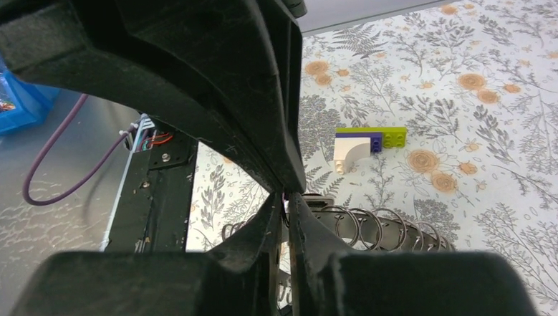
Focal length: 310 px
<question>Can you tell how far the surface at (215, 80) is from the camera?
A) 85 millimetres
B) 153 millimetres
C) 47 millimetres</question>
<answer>A)</answer>
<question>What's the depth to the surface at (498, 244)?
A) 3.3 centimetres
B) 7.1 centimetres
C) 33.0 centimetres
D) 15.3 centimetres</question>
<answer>C)</answer>
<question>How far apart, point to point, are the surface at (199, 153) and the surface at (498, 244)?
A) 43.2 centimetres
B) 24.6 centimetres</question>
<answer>A)</answer>
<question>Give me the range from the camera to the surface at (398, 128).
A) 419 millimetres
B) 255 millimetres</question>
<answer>A)</answer>
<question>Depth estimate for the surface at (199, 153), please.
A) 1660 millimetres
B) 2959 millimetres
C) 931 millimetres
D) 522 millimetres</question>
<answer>D)</answer>
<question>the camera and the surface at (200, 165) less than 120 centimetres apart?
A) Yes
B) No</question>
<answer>A)</answer>
